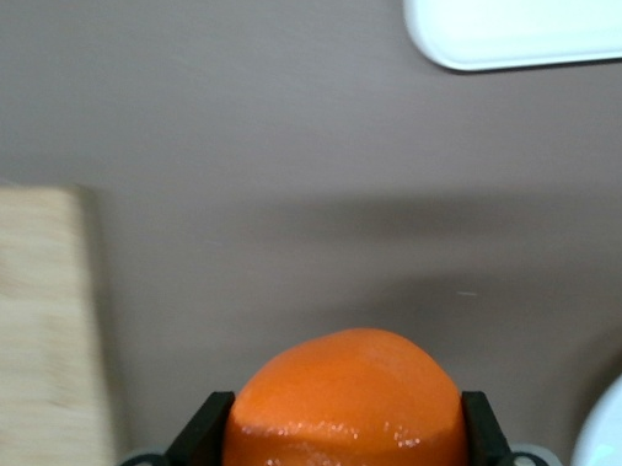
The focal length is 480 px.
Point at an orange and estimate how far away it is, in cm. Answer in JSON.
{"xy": [344, 427], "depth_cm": 12.5}
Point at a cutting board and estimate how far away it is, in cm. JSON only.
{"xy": [47, 419], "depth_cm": 33.0}
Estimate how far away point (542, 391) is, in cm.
34.5
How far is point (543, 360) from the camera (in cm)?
33.9
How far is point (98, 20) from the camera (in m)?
0.29
